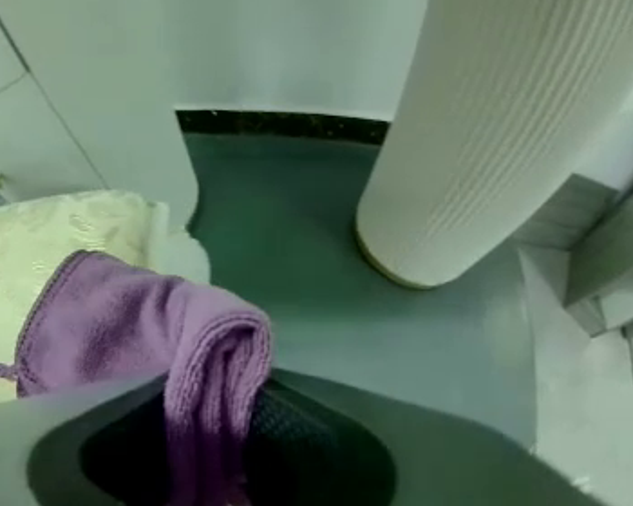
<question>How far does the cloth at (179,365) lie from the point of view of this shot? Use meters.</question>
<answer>0.077 m.</answer>
